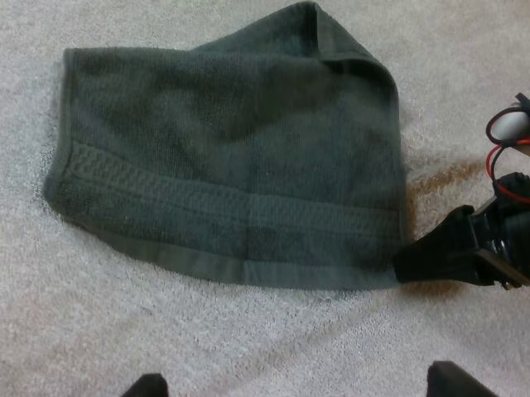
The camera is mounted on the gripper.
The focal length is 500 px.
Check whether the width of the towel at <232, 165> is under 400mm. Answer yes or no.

yes

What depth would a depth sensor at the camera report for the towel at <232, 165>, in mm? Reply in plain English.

The depth is 372mm.

